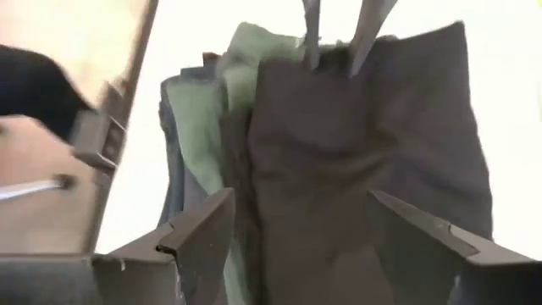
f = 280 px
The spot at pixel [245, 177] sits 21.7 centimeters from the camera.
